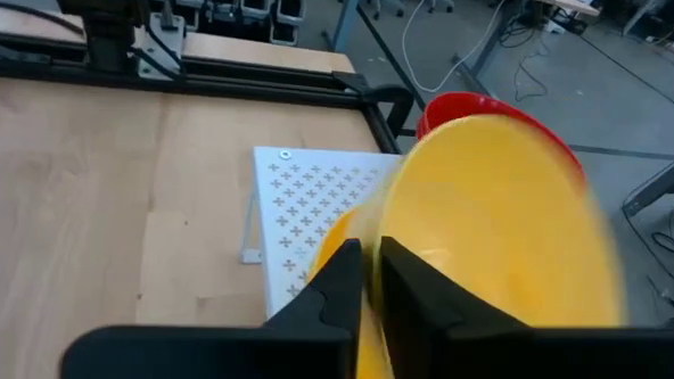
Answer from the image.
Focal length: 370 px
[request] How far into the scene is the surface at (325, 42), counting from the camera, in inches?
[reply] Approximately 102.6 inches.
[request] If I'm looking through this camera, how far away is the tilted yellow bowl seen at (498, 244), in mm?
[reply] 168 millimetres or so.
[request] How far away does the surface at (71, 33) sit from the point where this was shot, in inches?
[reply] That's 20.6 inches.
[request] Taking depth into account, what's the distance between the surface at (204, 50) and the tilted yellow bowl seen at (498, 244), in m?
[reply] Around 0.558 metres, point to point.
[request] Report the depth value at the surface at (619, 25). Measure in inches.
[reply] Approximately 202.2 inches.
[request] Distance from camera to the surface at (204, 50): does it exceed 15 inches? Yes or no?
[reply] yes
